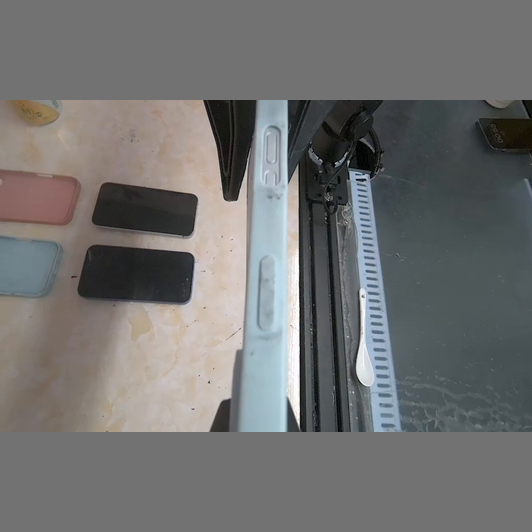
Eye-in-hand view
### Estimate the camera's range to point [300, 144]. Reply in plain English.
That's 159 mm.

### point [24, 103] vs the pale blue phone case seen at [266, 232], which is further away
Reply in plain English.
Point [24, 103] is deeper.

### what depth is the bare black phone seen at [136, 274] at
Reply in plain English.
Estimated at 380 mm.

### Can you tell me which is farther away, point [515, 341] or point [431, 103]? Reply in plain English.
Point [431, 103] is the more distant one.

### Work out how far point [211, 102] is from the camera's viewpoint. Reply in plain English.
Looks like 164 mm.

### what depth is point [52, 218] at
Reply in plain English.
I'd estimate 386 mm.

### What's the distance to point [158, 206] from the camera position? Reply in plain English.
That's 419 mm.

